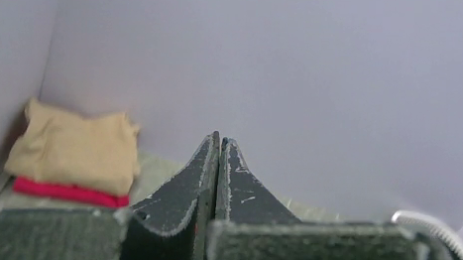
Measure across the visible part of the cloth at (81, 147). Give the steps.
Actual size ~ 23.3 cm
Endpoints: (20, 137), (137, 157)
Apparent size = sqrt((137 - 20)**2 + (157 - 137)**2) = 119 px
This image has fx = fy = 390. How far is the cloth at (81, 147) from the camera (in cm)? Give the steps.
Distance from the camera = focal length * actual size / apparent size = 390 * 23.3 / 119 = 76.4 cm
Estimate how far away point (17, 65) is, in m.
0.687
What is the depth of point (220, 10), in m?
0.796
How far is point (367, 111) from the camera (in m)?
0.920
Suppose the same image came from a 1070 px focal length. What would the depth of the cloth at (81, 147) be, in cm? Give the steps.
Distance from the camera = focal length * actual size / apparent size = 1070 * 23.3 / 119 = 209.5 cm
